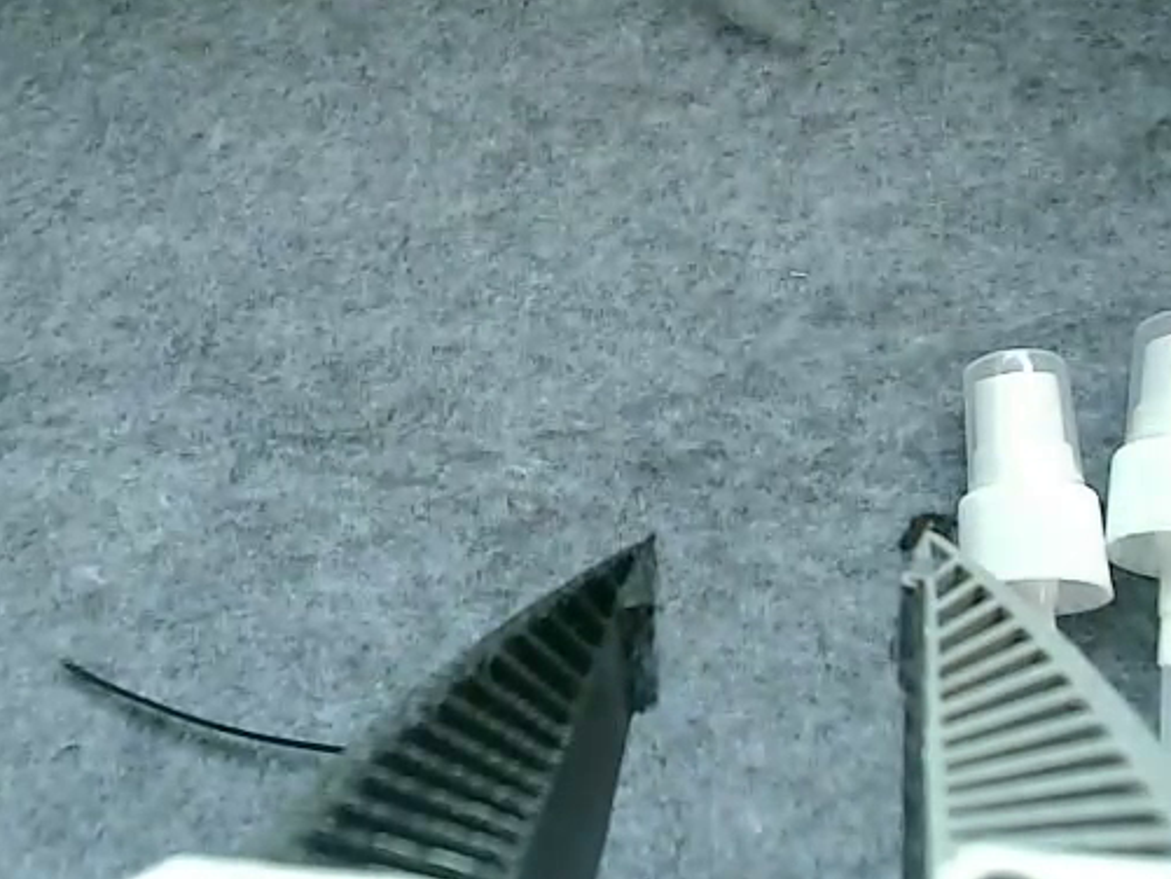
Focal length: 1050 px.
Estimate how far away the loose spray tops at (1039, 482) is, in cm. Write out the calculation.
Real size ≈ 1.9 cm
Edge pixels: (963, 498), (1082, 474)
Size in pixels = √((1082 - 963)² + (498 - 474)²) = 121 px
Depth = focal length · real size / size in pixels = 1050 · 1.9 / 121 = 16.5 cm
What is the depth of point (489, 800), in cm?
8.9
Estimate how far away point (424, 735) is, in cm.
9.5
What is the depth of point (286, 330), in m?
0.228
